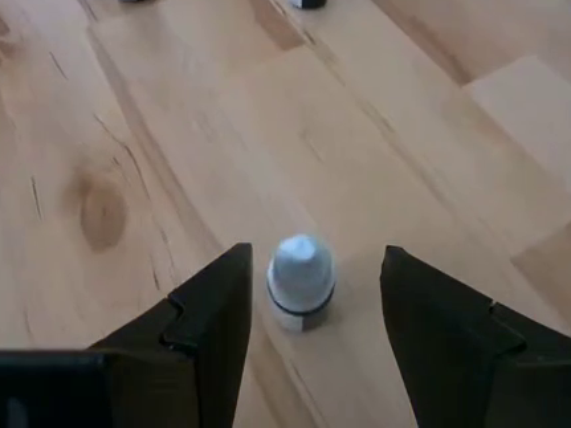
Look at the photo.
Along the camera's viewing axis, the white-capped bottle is 11 cm out.
